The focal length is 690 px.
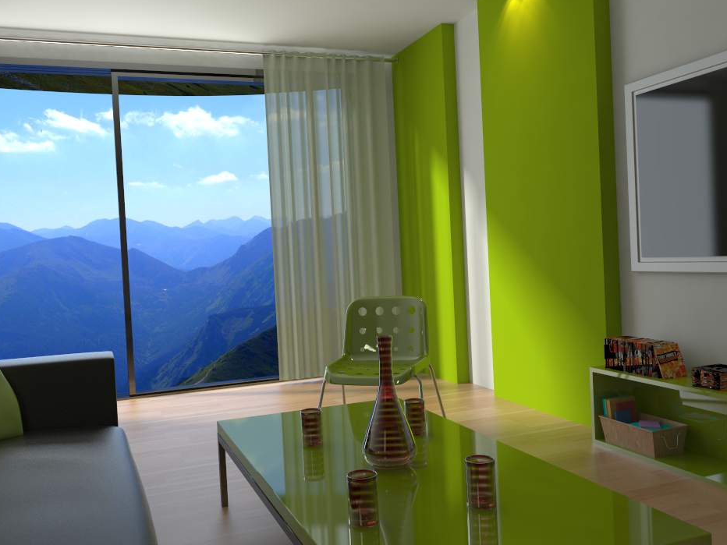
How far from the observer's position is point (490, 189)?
4.54m

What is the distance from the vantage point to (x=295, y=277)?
213 inches

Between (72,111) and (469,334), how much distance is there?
26.9ft

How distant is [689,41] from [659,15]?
24 centimetres

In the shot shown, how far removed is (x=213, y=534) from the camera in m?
2.52

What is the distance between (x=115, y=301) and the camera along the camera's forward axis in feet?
35.8

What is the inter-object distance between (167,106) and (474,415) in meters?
8.74

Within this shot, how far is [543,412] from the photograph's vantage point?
4.12m

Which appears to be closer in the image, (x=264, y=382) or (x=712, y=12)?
(x=712, y=12)

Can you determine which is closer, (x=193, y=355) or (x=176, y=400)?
(x=176, y=400)

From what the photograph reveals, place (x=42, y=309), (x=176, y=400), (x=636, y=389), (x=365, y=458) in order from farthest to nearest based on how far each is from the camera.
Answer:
1. (x=42, y=309)
2. (x=176, y=400)
3. (x=636, y=389)
4. (x=365, y=458)

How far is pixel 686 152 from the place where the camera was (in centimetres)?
314

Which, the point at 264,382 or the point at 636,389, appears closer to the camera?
the point at 636,389

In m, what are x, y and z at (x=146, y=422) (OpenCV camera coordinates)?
(-1.36, 0.94, 4.32)

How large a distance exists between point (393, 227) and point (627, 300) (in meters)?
2.60

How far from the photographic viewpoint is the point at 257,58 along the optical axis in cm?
543

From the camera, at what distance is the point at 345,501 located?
184 centimetres

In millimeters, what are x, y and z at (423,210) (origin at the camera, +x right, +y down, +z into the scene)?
(470, -486, 5458)

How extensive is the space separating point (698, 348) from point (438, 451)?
161 cm

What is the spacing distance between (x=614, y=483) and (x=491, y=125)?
245 centimetres

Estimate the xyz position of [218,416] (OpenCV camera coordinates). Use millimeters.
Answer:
(-923, 920, 4401)

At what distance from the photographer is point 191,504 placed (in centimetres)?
285

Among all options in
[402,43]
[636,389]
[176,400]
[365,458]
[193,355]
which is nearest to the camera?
[365,458]
